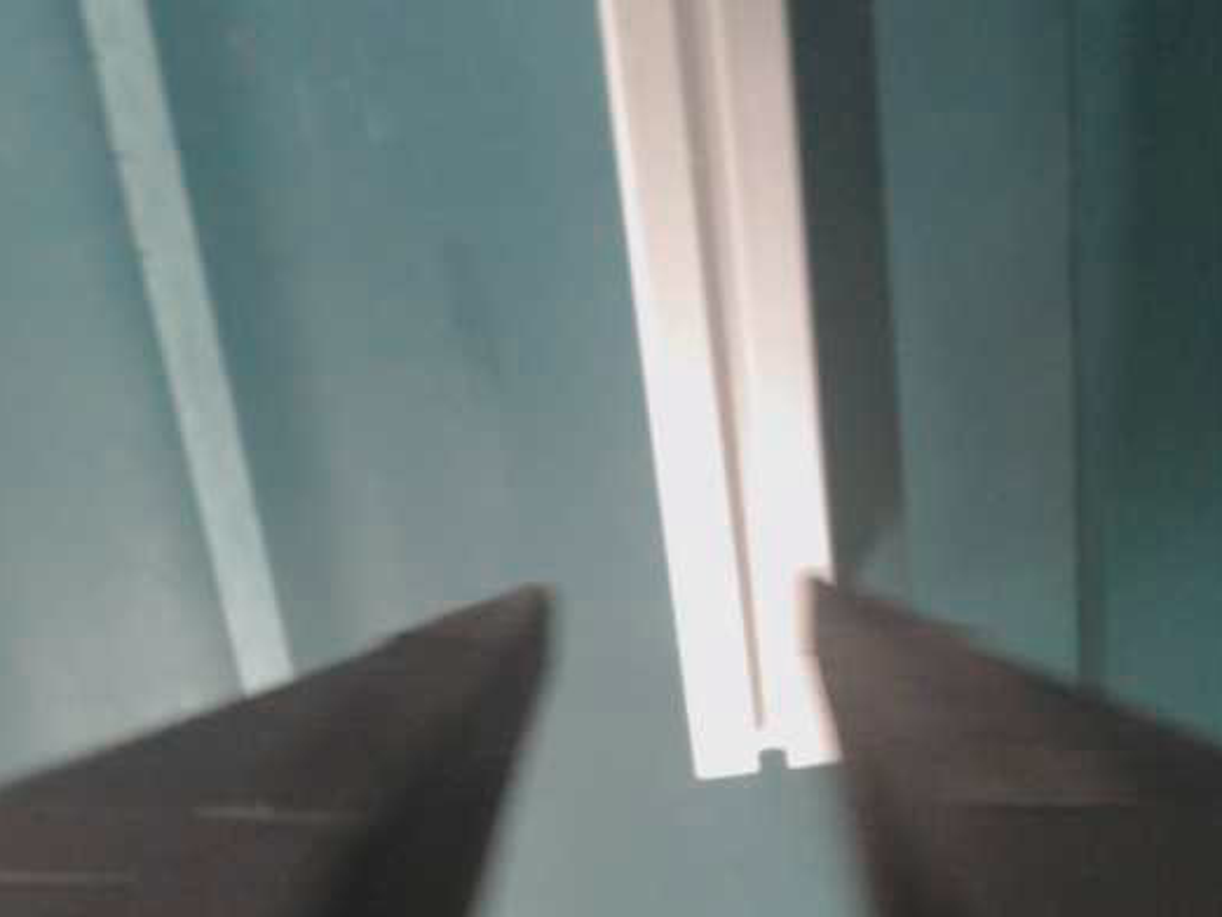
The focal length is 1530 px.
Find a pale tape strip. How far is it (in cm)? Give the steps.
Position in the image: (188, 376)
Endpoints: (161, 347), (216, 334)
Apparent size = √((216 - 161)² + (347 - 334)²) = 57 px
Real size ≈ 1.2 cm
Distance = focal length × real size / apparent size = 1530 × 1.2 / 57 = 32.2 cm
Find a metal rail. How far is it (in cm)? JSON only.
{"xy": [718, 399], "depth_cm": 25.9}
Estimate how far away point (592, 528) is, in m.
0.328
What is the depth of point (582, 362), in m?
0.314
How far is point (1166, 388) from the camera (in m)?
0.316
